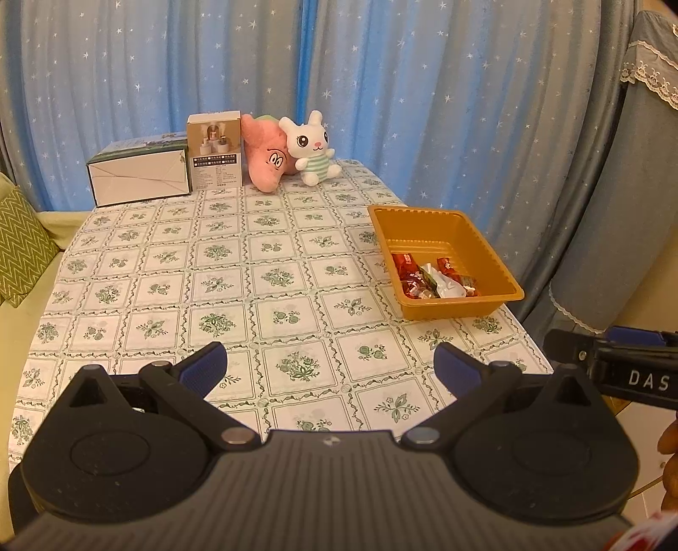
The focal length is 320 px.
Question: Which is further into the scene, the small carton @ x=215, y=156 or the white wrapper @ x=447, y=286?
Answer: The small carton

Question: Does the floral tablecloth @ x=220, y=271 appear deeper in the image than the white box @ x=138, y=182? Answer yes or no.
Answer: No

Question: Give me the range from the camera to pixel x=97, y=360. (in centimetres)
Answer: About 33.9 cm

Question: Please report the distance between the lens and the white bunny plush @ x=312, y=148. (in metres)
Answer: About 0.744 m

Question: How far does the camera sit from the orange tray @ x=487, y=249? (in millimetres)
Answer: About 520 mm

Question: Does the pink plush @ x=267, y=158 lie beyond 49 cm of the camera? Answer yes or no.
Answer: Yes

